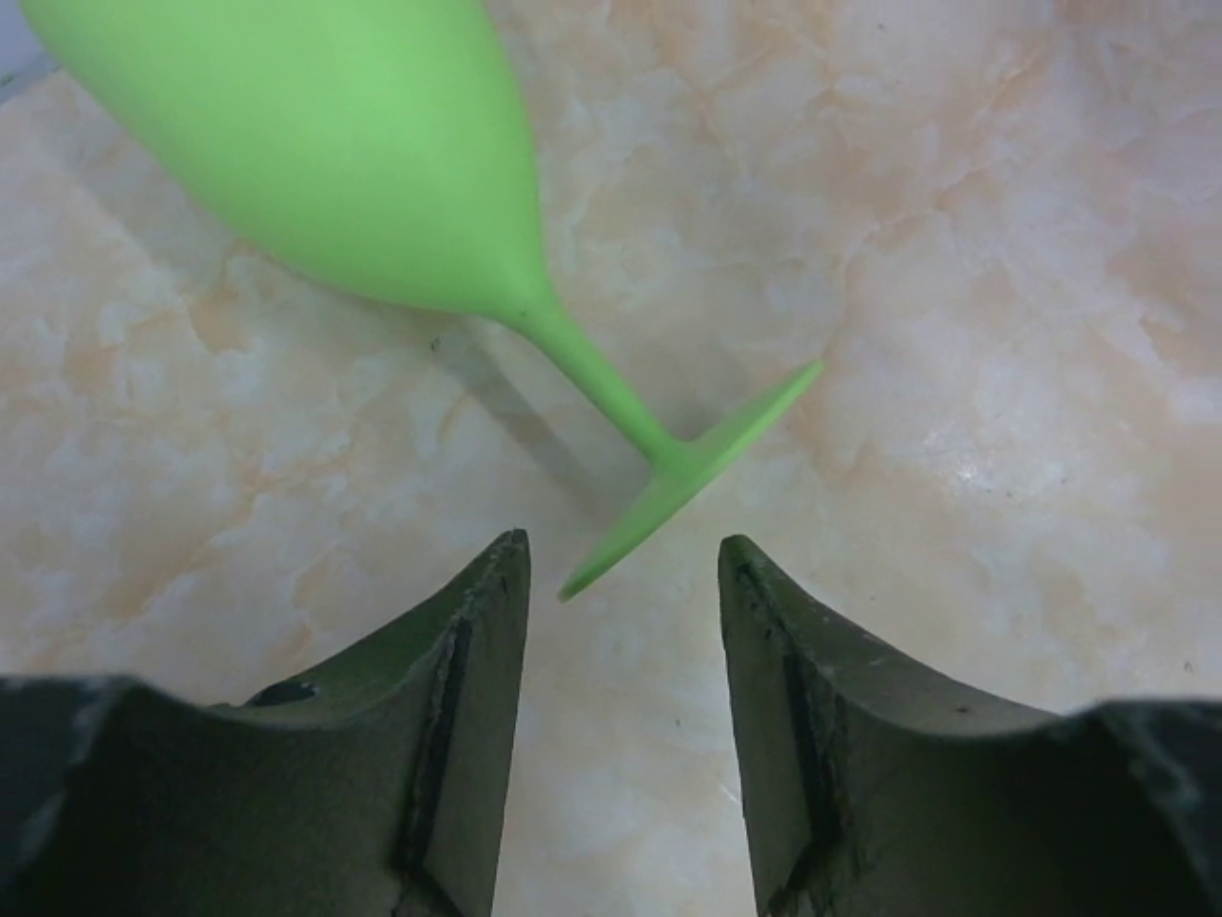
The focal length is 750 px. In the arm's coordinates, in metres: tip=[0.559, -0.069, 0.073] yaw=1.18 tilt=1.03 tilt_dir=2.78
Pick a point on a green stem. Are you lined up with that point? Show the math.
Green stem: pixel (548, 325)
Where the gripper would land if lowered straight down: (638, 560)
Offset right in the image ≈ -0.017 m
Offset up in the image ≈ 0.049 m
Image right, in the arm's axes = (cos(yaw), sin(yaw)) = (cos(1.18), sin(1.18)) = (0.381, 0.925)
Image up, in the arm's axes = (-sin(yaw), cos(yaw)) = (-0.925, 0.381)
Move = offset right * image right + offset up * image up = -0.017 * (0.381, 0.925) + 0.049 * (-0.925, 0.381) = (-0.052, 0.003) m
New position = tip + move = (0.559, -0.069) + (-0.052, 0.003) = (0.507, -0.066) m
Length of the move = sqrt((-0.052)^2 + 0.003^2) = 0.052 m
Lined up (within 0.02 m)? 0.052 >= 0.02, so no
